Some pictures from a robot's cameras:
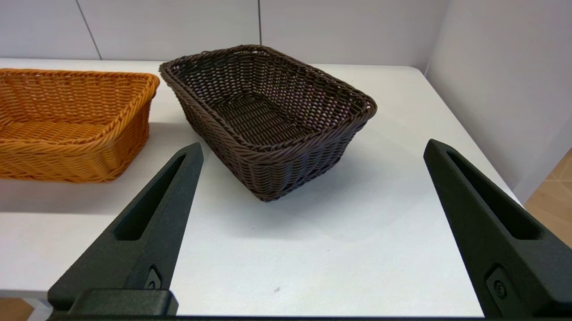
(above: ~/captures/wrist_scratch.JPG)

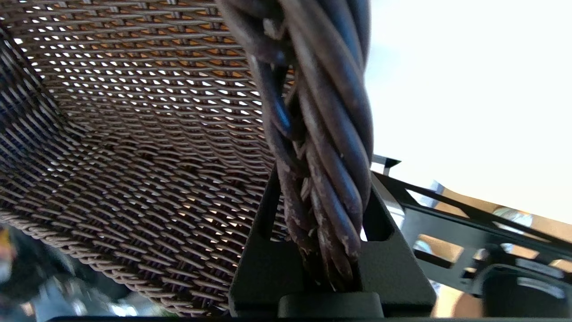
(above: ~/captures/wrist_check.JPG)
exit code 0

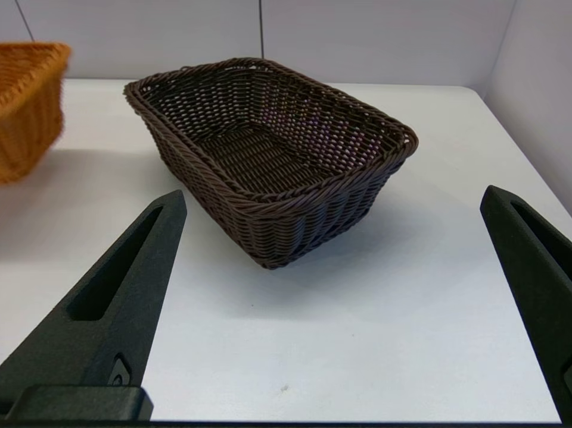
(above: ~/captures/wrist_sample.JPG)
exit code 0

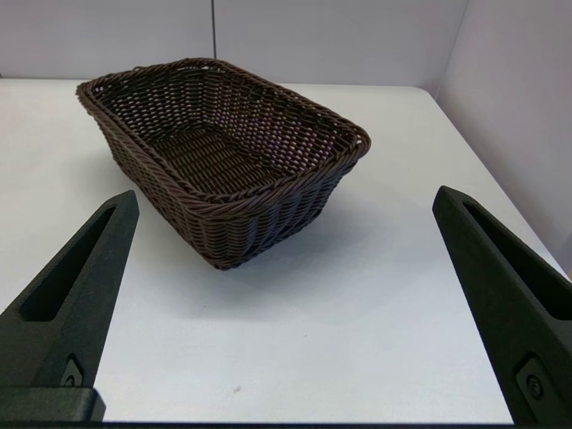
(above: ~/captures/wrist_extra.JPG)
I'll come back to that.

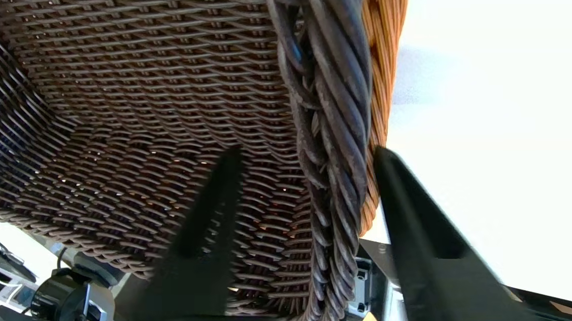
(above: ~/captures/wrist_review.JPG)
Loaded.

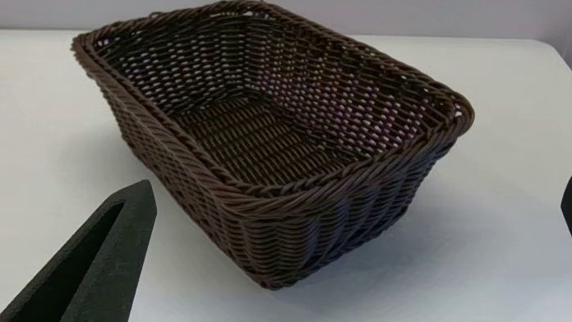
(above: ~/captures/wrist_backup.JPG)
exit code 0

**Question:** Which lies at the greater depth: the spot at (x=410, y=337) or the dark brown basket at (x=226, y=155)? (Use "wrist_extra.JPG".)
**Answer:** The dark brown basket at (x=226, y=155).

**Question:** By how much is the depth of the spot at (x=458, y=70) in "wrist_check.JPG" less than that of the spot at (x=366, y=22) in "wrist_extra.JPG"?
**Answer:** 38.9 cm.

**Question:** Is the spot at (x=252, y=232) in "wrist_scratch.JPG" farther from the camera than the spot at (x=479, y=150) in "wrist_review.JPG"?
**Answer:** Yes.

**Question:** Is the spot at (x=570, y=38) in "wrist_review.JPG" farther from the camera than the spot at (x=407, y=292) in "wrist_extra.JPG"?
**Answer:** No.

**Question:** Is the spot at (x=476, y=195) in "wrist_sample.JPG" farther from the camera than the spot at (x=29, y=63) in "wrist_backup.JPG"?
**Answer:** No.

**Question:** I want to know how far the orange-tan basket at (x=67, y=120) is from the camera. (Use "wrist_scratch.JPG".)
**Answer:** 45.5 cm.

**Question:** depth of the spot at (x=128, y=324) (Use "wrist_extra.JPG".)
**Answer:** 28.7 cm.

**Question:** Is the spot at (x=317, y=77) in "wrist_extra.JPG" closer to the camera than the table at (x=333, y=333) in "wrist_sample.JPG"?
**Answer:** No.

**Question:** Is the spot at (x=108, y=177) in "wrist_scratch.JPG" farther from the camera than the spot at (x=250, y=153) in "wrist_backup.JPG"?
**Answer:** No.

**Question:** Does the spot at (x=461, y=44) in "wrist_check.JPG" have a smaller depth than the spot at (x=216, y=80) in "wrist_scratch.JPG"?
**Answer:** Yes.

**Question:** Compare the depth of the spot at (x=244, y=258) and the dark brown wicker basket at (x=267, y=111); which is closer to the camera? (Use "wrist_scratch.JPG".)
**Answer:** The spot at (x=244, y=258).

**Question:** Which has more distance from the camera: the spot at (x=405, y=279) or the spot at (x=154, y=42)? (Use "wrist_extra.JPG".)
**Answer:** The spot at (x=154, y=42).

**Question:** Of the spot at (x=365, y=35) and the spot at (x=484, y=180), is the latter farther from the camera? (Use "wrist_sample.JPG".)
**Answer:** No.

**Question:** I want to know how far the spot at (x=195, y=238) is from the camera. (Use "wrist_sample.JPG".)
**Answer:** 37.4 cm.

